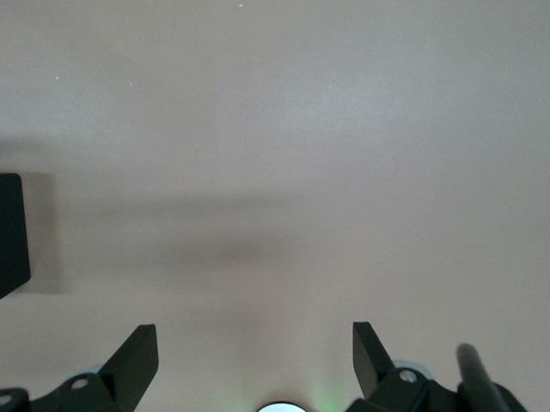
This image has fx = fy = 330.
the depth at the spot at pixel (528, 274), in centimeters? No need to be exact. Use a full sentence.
The spot at pixel (528, 274) has a depth from the camera of 64 cm.

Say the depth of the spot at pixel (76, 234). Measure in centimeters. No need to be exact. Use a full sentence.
The distance from the camera to the spot at pixel (76, 234) is 66 cm.

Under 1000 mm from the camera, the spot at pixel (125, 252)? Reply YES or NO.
YES

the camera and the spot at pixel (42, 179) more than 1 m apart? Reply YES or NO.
NO

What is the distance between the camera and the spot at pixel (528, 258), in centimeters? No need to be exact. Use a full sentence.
The spot at pixel (528, 258) lies at roughly 64 cm from the camera.

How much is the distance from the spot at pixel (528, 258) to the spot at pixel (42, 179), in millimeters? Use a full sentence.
A string stretched from the spot at pixel (528, 258) to the spot at pixel (42, 179) would measure 957 mm.

